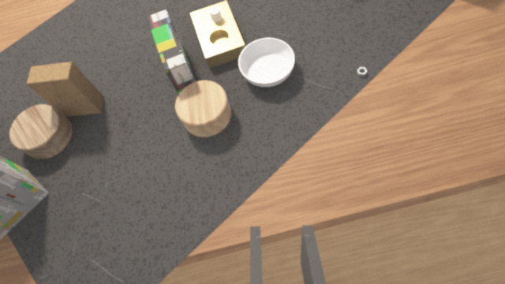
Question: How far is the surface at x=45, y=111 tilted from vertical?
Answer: 90°

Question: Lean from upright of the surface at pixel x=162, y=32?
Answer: 90°

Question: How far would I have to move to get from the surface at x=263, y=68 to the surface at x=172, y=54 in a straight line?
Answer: 112 millimetres

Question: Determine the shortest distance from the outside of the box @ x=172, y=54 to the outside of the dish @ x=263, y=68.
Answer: 54 millimetres

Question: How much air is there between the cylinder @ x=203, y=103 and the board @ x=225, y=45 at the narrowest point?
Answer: 39 millimetres

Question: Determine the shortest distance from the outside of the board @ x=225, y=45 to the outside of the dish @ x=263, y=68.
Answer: 4 millimetres

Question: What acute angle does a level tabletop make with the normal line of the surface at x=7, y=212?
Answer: 0°

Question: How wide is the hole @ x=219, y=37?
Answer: 25 millimetres

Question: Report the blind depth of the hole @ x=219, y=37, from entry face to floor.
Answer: 10 millimetres

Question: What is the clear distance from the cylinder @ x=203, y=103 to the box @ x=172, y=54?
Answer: 4 millimetres

